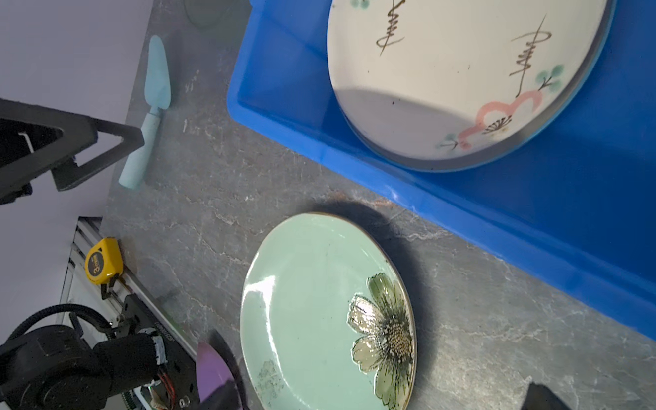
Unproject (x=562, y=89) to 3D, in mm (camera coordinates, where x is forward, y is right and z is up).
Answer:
(179, 138, 64)

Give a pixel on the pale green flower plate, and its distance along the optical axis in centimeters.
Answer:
[321,333], 31.3 centimeters

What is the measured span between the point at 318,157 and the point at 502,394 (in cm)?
20.3

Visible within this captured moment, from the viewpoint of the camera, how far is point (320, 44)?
29.7cm

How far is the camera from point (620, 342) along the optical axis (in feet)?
0.590

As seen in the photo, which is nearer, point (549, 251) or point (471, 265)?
point (549, 251)

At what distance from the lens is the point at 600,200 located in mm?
186

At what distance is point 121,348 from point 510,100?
0.490m

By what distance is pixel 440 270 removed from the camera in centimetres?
25.6

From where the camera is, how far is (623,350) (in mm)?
178

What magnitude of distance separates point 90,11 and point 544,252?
0.672m

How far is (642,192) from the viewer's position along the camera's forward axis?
173mm

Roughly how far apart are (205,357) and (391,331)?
0.256 metres

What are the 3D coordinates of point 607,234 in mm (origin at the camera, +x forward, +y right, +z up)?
(183, 175, -17)

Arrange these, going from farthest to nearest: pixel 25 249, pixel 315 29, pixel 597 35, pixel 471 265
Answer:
1. pixel 25 249
2. pixel 315 29
3. pixel 471 265
4. pixel 597 35

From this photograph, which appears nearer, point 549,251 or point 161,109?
point 549,251

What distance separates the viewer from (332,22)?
0.929 feet

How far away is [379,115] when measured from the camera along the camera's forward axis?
257 millimetres
